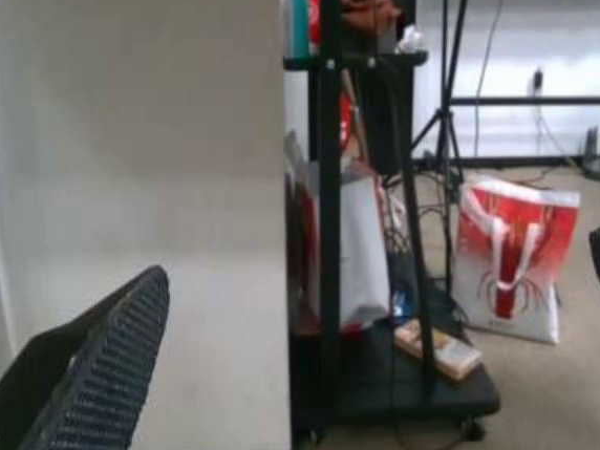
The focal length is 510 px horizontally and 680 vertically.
The spot at (566, 421) lies at roughly 1.03 m from the camera.
The 3D distance between the spot at (450, 250) and the spot at (556, 205) comes to 0.34 m.
The spot at (67, 298) lies at roughly 0.82 m from the camera.
The spot at (510, 72) sits 2.76 m from the camera.
The scene depth at the spot at (378, 301) is 1.09 m.
In this image, the depth of the spot at (450, 250) is roughly 1.48 m.
The spot at (530, 156) has a depth from the camera of 2.86 m.
Looking through the camera, the spot at (556, 205) is about 1.22 m away.
